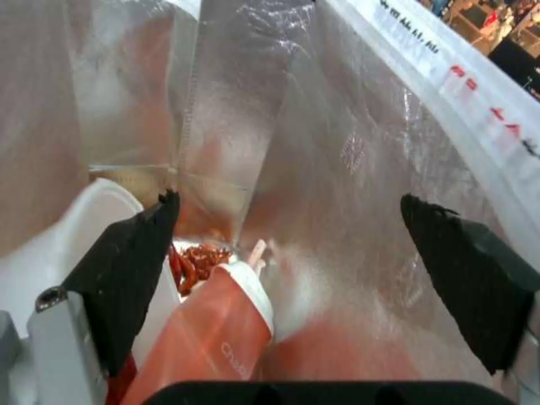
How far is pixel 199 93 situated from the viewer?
0.280 meters

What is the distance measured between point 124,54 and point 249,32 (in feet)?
0.362

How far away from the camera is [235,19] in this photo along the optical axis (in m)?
0.248

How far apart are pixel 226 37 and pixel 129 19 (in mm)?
82

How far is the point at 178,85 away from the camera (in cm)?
26.3

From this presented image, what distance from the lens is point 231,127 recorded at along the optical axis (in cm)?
31.6

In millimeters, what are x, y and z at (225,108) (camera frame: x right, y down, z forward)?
(-49, -79, 300)

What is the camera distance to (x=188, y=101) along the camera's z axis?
279 mm

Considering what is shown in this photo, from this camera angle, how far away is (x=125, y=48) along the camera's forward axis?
0.224m

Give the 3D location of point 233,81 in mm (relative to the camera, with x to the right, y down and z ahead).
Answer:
(-39, -96, 285)

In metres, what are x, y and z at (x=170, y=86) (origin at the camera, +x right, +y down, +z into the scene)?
(-0.096, -0.084, 0.261)

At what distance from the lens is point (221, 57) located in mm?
266

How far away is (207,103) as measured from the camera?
0.290m

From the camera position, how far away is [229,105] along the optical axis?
0.300 metres
